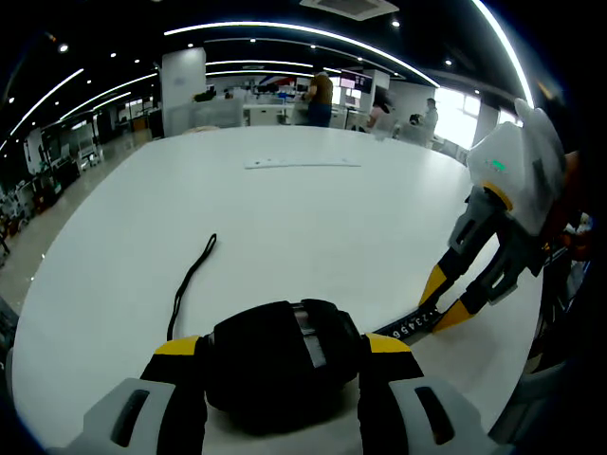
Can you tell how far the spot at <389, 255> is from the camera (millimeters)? Maybe 233 millimeters.
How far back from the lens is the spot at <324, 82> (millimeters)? Depth: 2038 millimeters.
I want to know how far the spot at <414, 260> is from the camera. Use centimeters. I'd say 22.9 centimeters.
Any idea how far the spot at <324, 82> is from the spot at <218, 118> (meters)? Estimated: 2.006 meters.
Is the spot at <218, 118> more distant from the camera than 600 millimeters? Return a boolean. True
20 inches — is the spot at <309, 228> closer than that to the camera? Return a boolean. True
